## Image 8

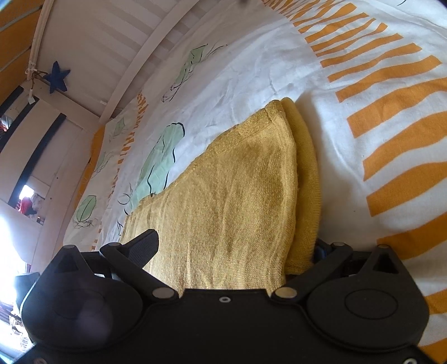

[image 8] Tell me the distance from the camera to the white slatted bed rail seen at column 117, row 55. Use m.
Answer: 0.917 metres.
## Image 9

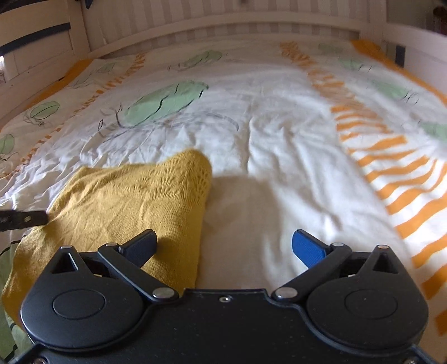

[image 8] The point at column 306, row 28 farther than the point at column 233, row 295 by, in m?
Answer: 0.160 metres.
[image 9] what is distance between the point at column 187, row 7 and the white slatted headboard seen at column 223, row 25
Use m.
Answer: 0.255 metres.
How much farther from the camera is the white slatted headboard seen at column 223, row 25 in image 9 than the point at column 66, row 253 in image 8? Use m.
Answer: 0.882 metres.
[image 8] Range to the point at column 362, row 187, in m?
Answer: 0.104 metres.
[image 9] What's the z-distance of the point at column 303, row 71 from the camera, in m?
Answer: 0.528 metres.
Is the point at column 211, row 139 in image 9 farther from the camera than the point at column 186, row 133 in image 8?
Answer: No.
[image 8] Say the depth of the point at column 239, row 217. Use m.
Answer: 0.163 metres.
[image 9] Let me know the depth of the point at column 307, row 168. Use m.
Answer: 0.232 metres.
